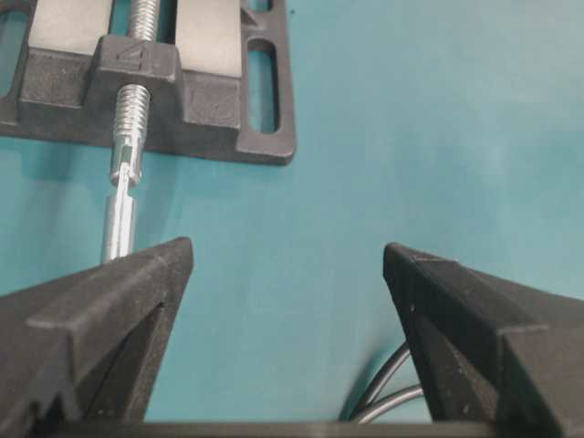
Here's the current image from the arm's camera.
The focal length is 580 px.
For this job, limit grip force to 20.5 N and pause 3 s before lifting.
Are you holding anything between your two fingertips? No, nothing
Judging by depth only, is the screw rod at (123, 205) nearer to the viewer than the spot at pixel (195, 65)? yes
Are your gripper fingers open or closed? Open
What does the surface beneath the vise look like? A smooth blue-green surface
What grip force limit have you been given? 20.5 N
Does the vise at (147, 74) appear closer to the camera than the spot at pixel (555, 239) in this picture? yes
